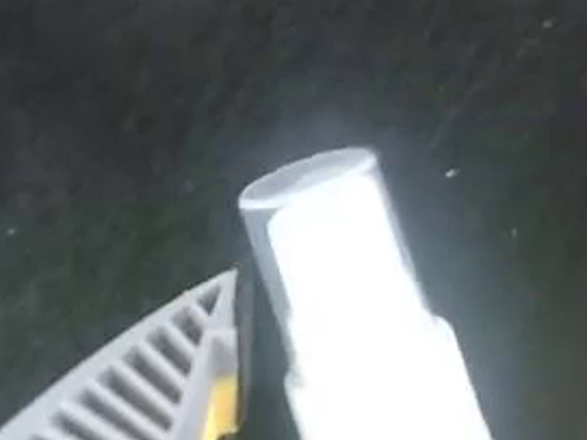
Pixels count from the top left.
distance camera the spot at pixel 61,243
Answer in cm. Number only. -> 13.4
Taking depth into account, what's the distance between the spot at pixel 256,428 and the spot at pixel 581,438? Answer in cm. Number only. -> 5.2
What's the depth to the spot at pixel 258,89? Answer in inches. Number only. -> 5.3
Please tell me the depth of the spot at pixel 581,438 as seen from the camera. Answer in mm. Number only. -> 155
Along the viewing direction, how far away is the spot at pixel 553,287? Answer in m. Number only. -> 0.149
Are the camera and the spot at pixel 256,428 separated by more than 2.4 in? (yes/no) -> yes
